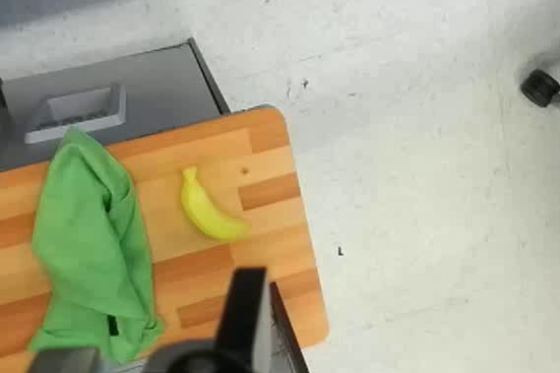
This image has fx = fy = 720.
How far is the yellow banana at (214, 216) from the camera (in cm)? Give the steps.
True size ≈ 8.4 cm
Edges: (181, 181), (237, 240)
Size in pixels = √((237 − 181)² + (240 − 181)²) = 81 px
Distance from the camera = focal length × true size / size in pixels = 720 × 8.4 / 81 = 74.7 cm
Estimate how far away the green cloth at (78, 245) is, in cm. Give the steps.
True size ≈ 11.0 cm
Edges: (31, 244), (149, 248)
Size in pixels = √((149 − 31)² + (248 − 244)²) = 118 px
Distance from the camera = focal length × true size / size in pixels = 720 × 11.0 / 118 = 67.1 cm
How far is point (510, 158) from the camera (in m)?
1.45
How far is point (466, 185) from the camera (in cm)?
145.0
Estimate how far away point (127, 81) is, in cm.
99.5
